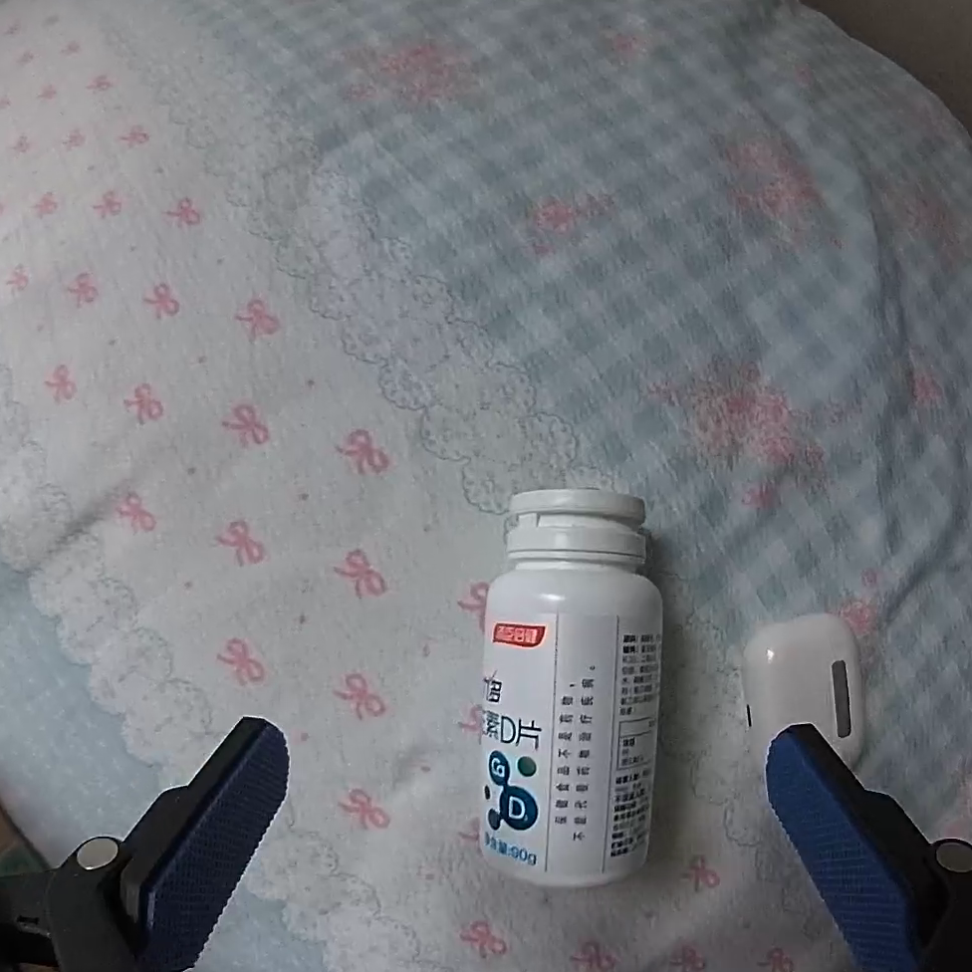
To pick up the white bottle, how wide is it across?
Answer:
~4.6cm
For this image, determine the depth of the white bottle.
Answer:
~14.7cm
